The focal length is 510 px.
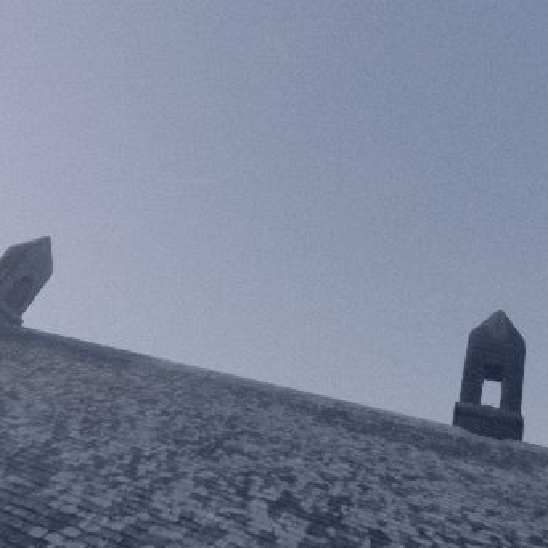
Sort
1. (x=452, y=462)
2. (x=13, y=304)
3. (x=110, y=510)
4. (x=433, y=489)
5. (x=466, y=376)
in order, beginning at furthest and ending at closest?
(x=13, y=304), (x=466, y=376), (x=452, y=462), (x=433, y=489), (x=110, y=510)

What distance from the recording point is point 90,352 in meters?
19.1

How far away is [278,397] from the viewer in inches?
634

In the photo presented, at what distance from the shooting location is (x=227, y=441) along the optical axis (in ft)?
44.0

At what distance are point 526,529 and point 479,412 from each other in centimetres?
403

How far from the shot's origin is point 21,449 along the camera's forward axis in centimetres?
1277

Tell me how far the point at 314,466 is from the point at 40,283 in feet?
52.3

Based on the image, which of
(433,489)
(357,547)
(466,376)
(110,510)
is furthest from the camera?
(466,376)

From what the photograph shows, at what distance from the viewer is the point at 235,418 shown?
14.7 meters

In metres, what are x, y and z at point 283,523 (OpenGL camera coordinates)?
(0.29, -4.72, -10.38)

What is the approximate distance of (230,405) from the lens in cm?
1547

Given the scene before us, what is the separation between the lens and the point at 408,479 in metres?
12.1

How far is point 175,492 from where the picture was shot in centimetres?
1121

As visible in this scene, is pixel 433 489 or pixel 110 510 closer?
pixel 110 510

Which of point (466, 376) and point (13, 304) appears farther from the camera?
point (13, 304)

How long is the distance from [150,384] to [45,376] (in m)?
3.08

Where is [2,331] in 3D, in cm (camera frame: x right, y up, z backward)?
(-982, -206, -2067)

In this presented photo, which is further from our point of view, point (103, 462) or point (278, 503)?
point (103, 462)

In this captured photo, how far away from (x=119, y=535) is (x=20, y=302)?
15208 millimetres

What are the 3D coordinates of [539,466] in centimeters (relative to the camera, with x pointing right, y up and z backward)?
(673, -485, -1274)

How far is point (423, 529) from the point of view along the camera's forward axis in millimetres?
10324

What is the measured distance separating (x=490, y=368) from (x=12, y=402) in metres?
13.4

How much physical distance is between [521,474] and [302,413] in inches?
233
